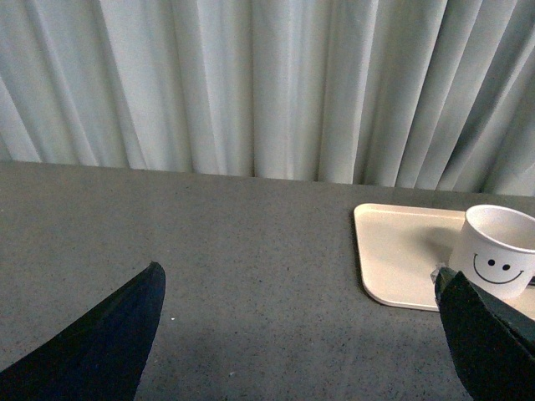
<question>What is the projected distance from the fingertips to the mug at pixel (493, 252) along the approach direction in centimeters?</question>
<answer>20.6 centimetres ahead.</answer>
<question>gripper to the mug at pixel (493, 252): go left or go right?</question>
<answer>Easy: right.</answer>
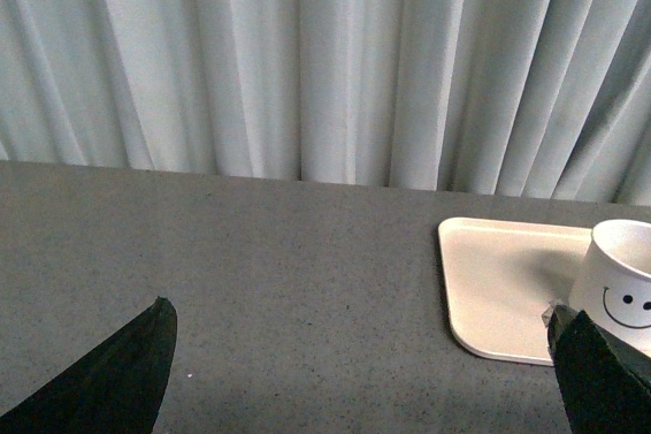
<question>What is the projected distance from the fingertips to the mug at pixel (630, 281) along the approach direction in centimeters?</question>
<answer>20.6 centimetres ahead.</answer>
<question>gripper to the mug at pixel (630, 281): go left or go right?</question>
<answer>Easy: right.</answer>
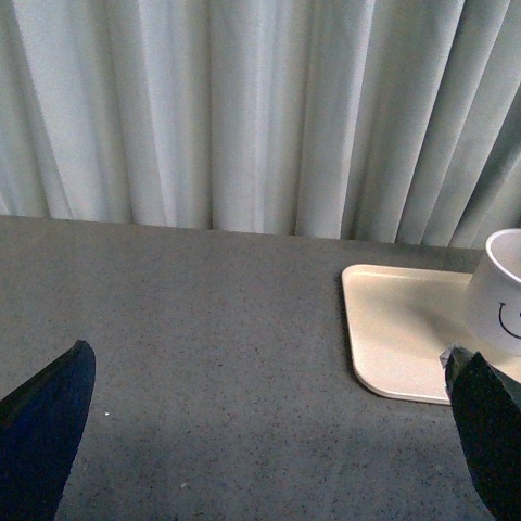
<question>What is the projected distance from the fingertips to the mug at pixel (518, 304) along the approach direction in centimeters?</question>
<answer>21.7 centimetres ahead.</answer>
<question>gripper to the mug at pixel (518, 304): go left or go right?</question>
<answer>Easy: right.</answer>
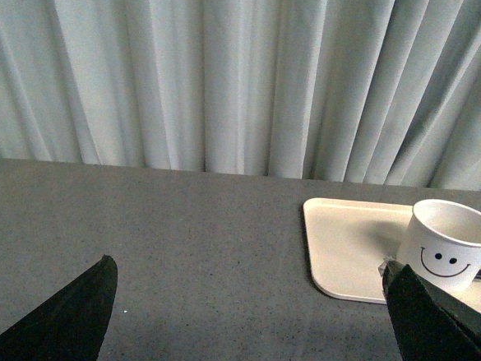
<question>What is the projected distance from the fingertips to the mug at pixel (440, 247) along the approach direction in centimeters?</question>
<answer>20.6 centimetres ahead.</answer>
<question>gripper to the mug at pixel (440, 247): go left or go right?</question>
<answer>Easy: right.</answer>
